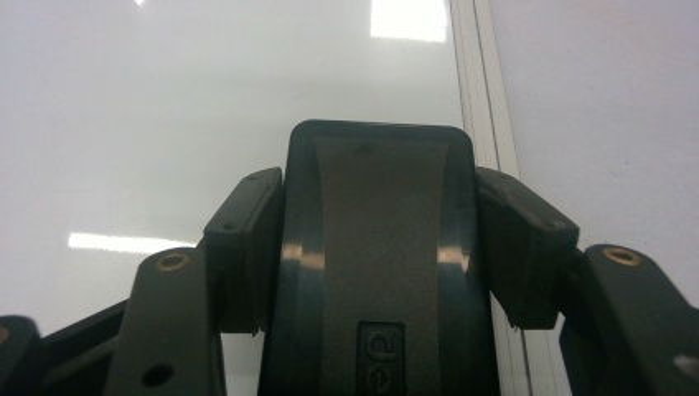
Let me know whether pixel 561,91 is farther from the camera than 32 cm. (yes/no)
No
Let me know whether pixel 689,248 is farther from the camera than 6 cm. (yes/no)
Yes
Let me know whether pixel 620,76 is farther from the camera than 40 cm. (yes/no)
No
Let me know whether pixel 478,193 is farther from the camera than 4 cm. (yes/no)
Yes
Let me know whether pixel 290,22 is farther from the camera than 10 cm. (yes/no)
Yes
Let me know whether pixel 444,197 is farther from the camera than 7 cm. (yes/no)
Yes
